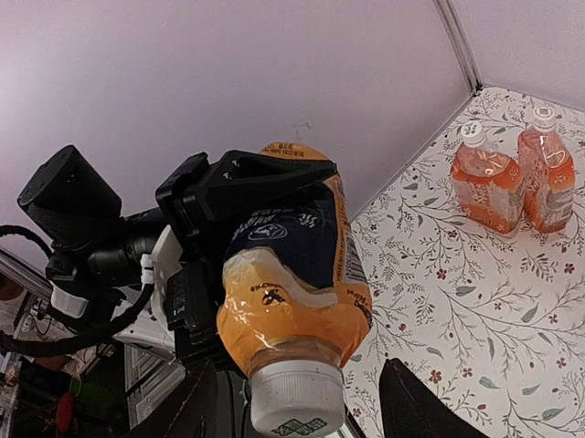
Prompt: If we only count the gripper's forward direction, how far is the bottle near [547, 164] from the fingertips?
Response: 225 millimetres.

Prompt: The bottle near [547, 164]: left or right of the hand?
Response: Right.

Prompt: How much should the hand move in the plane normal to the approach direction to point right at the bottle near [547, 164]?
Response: Right by 308 millimetres / up by 23 millimetres.

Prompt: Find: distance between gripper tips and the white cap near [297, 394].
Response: 15 millimetres.

